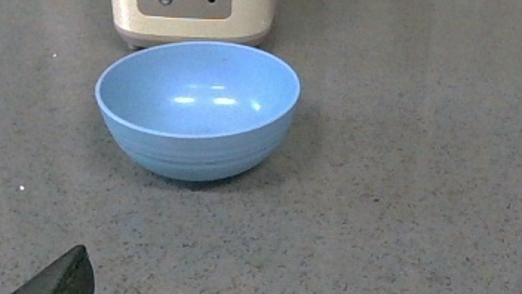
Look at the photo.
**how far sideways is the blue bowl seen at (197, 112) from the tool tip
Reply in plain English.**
That's 0.069 m to the left.

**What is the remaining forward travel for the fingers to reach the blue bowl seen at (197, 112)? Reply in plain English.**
0.323 m or so.

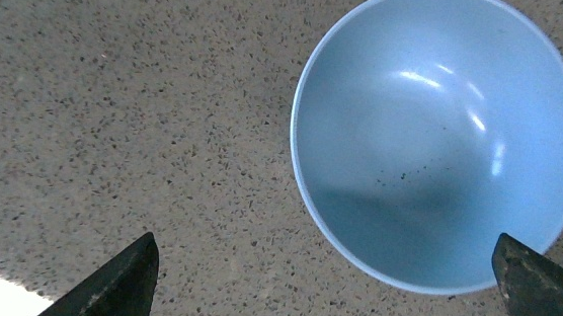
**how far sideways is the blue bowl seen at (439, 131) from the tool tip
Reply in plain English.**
That's 0.080 m to the right.

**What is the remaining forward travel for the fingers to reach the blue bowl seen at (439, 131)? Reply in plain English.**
0.132 m or so.

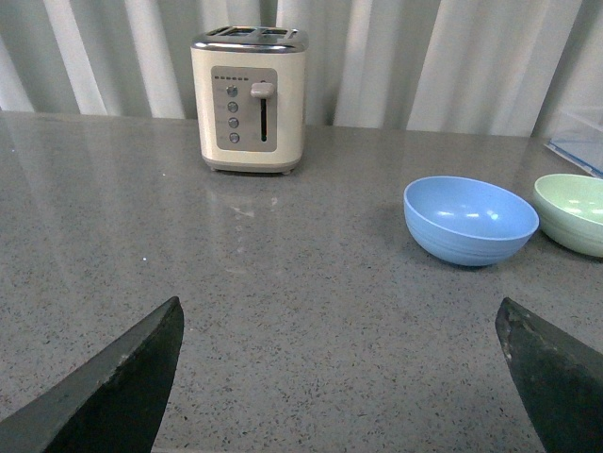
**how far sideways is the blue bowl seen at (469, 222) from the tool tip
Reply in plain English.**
That's 0.188 m to the right.

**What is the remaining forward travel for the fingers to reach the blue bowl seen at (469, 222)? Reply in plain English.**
0.306 m or so.

